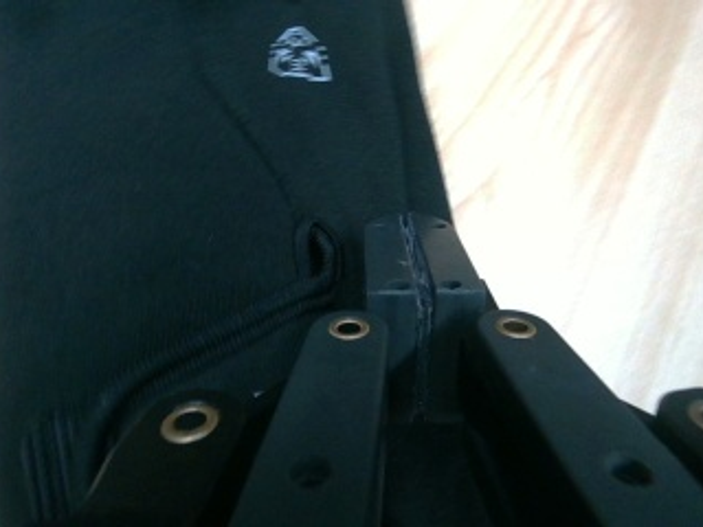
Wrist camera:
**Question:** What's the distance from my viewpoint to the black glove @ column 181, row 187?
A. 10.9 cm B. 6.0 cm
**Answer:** A.

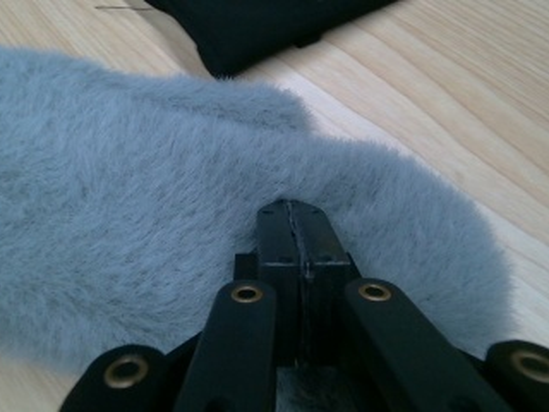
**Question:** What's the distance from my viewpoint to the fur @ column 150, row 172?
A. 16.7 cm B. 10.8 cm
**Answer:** B.

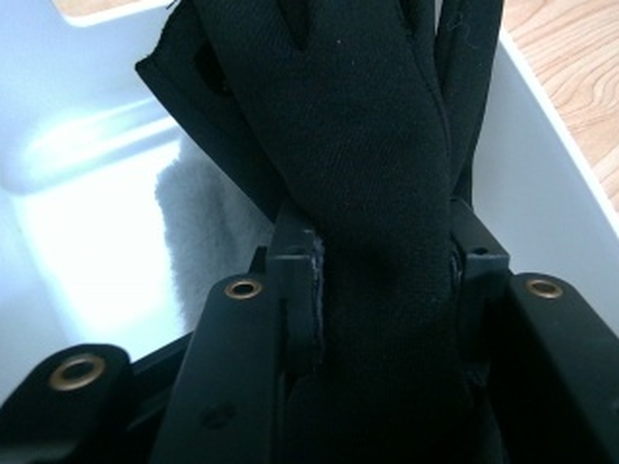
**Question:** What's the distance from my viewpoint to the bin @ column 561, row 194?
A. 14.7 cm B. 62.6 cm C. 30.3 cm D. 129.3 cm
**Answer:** A.

